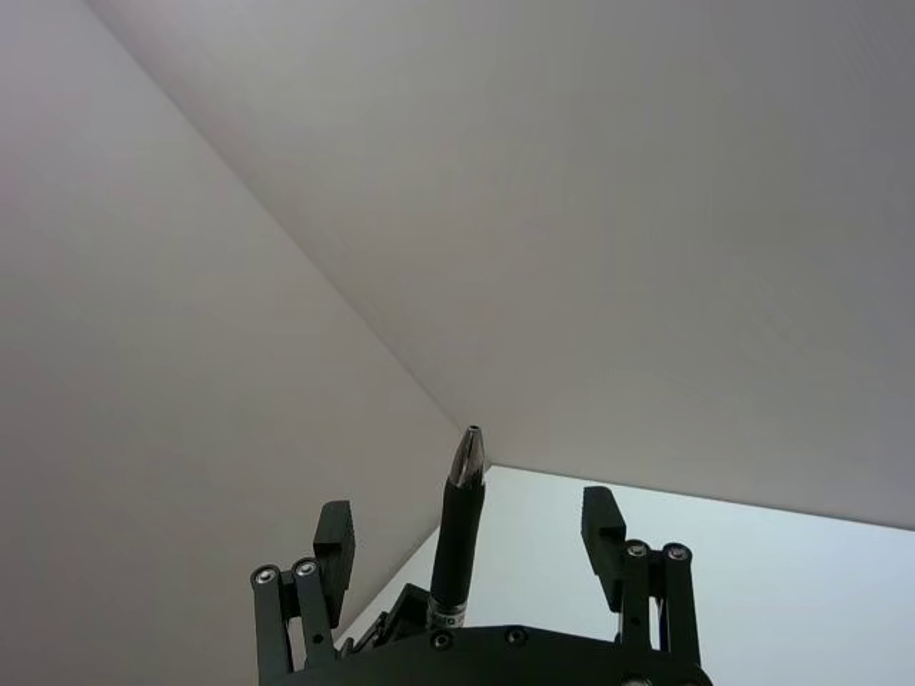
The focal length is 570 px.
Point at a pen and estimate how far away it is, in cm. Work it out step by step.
Location: (453, 549)
Edges: (441, 524), (478, 530)
Span in the image = √((478 − 441)² + (530 − 524)²) = 37 px
Physical span ≈ 1.1 cm
Distance from the camera = focal length × physical span / span in the image = 570 × 1.1 / 37 = 16.9 cm
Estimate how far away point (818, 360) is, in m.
0.317
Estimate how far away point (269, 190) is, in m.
0.736
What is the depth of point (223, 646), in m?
0.700
